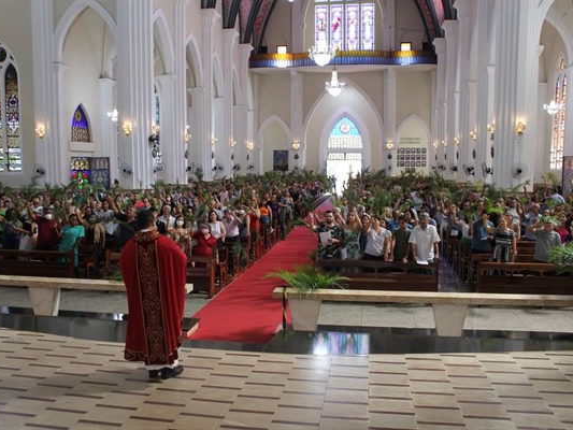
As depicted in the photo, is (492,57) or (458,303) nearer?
(458,303)

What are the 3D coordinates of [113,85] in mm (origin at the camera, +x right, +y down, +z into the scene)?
(-8443, -6318, 27272)

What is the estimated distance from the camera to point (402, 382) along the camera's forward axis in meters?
4.93

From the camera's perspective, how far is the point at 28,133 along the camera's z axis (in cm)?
2058

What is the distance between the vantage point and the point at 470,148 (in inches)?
959

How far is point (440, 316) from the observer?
21.0 feet

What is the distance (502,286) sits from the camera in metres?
8.45

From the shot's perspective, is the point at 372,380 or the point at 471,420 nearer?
the point at 471,420

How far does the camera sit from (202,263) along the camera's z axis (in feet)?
33.3

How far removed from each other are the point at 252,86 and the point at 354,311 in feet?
103

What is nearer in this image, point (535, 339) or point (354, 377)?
point (354, 377)

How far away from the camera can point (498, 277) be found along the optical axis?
8.47m

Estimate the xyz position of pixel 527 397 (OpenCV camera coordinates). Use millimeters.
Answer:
(1935, 1465, 4556)

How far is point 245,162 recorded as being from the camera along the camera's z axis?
3477cm

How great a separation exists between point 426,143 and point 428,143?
1.25 ft

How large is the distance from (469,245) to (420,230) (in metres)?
1.94

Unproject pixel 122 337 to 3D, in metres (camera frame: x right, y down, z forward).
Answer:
(-1.84, 1.37, 6.27)

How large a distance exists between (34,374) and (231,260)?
6.10 m

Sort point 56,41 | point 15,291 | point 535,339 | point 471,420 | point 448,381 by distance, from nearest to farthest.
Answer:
1. point 471,420
2. point 448,381
3. point 535,339
4. point 15,291
5. point 56,41

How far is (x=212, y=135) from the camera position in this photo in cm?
2755

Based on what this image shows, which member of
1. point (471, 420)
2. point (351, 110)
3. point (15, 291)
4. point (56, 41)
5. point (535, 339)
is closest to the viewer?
point (471, 420)

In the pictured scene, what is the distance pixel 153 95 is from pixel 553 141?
61.6 ft

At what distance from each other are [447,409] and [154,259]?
2.71 meters
